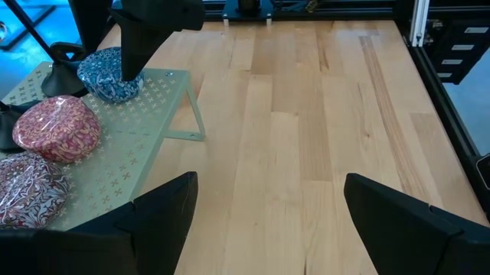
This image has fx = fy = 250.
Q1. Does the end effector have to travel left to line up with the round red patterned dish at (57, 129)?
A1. yep

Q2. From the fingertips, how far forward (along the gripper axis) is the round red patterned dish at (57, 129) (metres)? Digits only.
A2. 0.106

